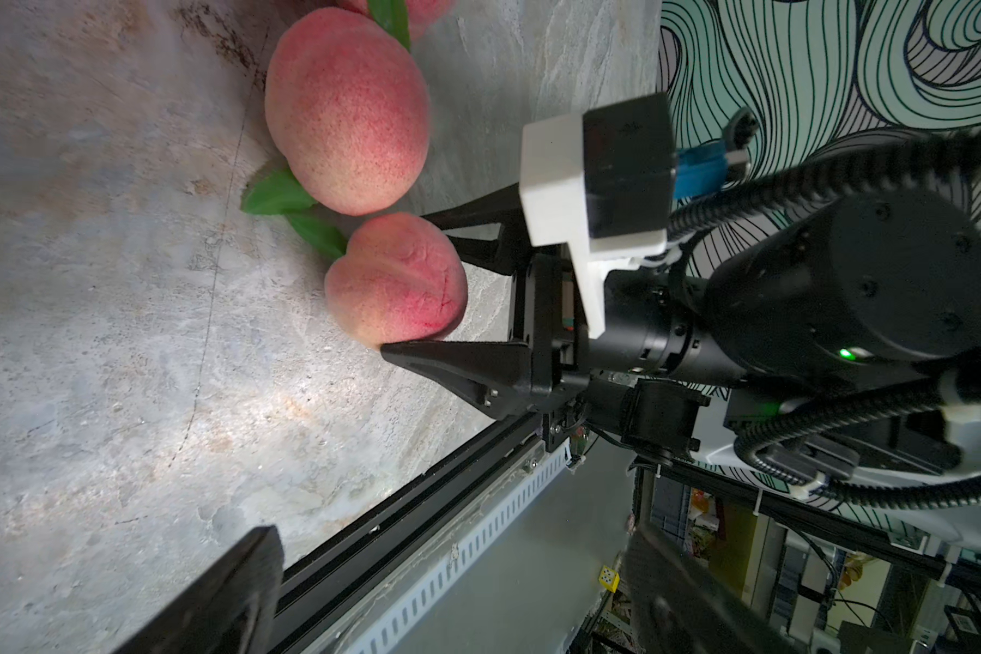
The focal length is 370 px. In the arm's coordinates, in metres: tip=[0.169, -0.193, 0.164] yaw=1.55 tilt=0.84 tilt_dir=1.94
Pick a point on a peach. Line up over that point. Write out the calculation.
Peach: at (398, 287)
Spot straight below the gripper: (244, 392)
Offset right in the picture ≈ 0.056 m
Offset up in the picture ≈ 0.055 m
Picture right, in the arm's axes = (cos(yaw), sin(yaw)) = (cos(1.55), sin(1.55)) = (0.021, 1.000)
Picture up, in the arm's axes = (-sin(yaw), cos(yaw)) = (-1.000, 0.021)
Move = offset right × picture right + offset up × picture up = 0.056 × (0.021, 1.000) + 0.055 × (-1.000, 0.021) = (-0.054, 0.057) m
Goal = tip + move = (0.169, -0.193) + (-0.054, 0.057) = (0.115, -0.136) m
Distance to move = √((-0.054)² + 0.057²) = 0.079 m
Lined up before moving (within 0.02 m)? 0.079 ≥ 0.02, so no
